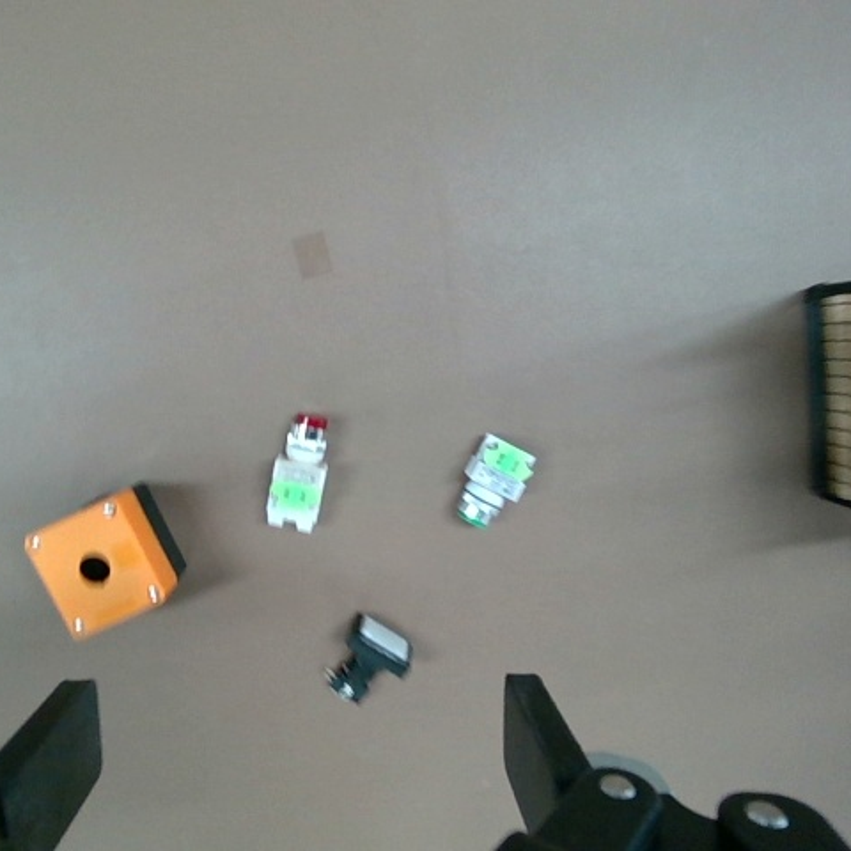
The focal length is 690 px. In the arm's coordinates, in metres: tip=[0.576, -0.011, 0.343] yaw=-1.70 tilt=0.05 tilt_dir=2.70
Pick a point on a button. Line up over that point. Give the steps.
Button: pixel (298, 479)
Going straight down, the gripper lands at: (343, 452)
Error right in the picture ≈ -0.031 m
Error up in the picture ≈ -0.015 m
Picture right, in the arm's axes = (cos(yaw), sin(yaw)) = (cos(-1.70), sin(-1.70)) = (-0.129, -0.992)
Picture up, in the arm's axes = (-sin(yaw), cos(yaw)) = (0.992, -0.129)
Move = error right × picture right + error up × picture up = -0.031 × (-0.129, -0.992) + (-0.015) × (0.992, -0.129) = (-0.011, 0.033) m
Target = tip + move = (0.576, -0.011) + (-0.011, 0.033) = (0.565, 0.022) m
Distance to move = √((-0.011)² + 0.033²) = 0.035 m
Already lined up (within 0.02 m)? 0.035 ≥ 0.02, so no
